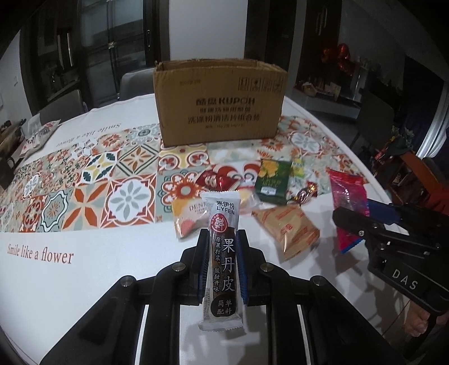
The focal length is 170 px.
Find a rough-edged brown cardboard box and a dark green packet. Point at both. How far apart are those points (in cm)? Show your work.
Rough-edged brown cardboard box: at (206, 100), depth ≈ 26.0 cm
Dark green packet: at (272, 181), depth ≈ 24.2 cm
Gap across the image ≈ 16.9 cm
Depth gap = 26.0 - 24.2 = 1.8 cm
Total distance = sqrt(gap across the image^2 + depth gap^2) = sqrt(16.9^2 + 1.8^2) = 17.0 cm
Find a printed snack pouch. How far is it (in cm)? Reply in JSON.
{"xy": [222, 295], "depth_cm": 9.1}
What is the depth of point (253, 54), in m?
2.75
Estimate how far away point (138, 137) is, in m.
0.35
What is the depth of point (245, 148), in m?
0.33
